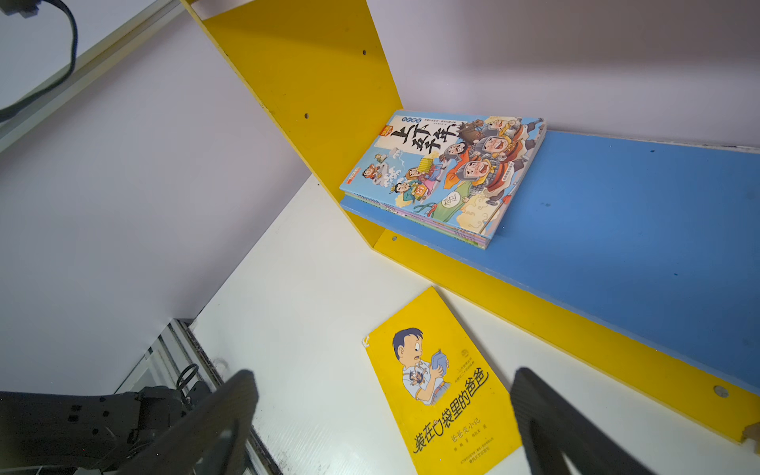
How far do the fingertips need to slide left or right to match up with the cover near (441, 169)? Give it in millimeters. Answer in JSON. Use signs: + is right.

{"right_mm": 79}

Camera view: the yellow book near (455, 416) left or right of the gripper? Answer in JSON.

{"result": "right"}

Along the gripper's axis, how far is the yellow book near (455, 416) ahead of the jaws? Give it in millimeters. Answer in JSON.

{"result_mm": 145}

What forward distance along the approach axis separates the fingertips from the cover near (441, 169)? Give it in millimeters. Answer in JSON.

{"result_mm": 286}

